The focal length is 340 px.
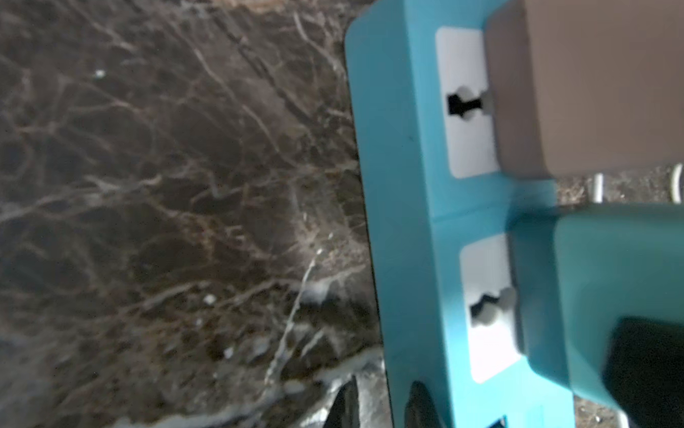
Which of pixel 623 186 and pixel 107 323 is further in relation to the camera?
pixel 623 186

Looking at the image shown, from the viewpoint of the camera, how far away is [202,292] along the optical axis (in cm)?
9.0

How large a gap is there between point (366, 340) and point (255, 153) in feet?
0.203

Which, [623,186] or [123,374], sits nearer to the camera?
[123,374]

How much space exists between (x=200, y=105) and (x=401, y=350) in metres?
0.082

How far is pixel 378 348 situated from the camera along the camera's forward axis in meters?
0.110

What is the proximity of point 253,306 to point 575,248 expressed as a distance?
79 mm

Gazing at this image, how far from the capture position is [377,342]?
11.0 cm

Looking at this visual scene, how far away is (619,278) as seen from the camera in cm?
6.2

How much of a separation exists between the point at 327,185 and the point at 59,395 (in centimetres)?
7.3

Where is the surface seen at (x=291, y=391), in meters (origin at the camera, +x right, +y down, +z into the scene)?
(-0.013, 0.046, 0.099)

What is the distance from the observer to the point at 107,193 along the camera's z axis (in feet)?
0.268

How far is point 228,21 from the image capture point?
0.293 ft

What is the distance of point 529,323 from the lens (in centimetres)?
8.3

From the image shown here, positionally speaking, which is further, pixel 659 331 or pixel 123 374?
pixel 123 374

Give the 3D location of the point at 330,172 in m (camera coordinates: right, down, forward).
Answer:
(-0.003, -0.011, 0.102)

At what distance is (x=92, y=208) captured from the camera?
0.265 ft

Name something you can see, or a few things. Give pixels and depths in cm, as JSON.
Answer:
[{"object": "teal adapter", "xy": [664, 289], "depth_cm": 5.6}, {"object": "teal power strip", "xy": [399, 224], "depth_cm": 8.9}]
